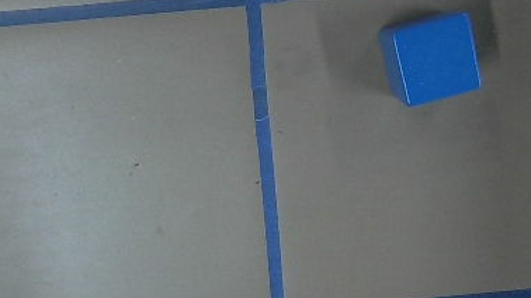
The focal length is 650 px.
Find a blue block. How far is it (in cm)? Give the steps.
Pixel: (429, 54)
Edge pixels: (386, 69), (475, 50)
Size in the image = √((475 − 386)² + (69 − 50)²) = 91 px
Real size ≈ 5.8 cm
Distance = focal length × real size / size in the image = 650 × 5.8 / 91 = 41.4 cm
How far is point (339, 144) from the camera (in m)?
0.471
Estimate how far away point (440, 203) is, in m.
0.485
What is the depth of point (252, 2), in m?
0.446
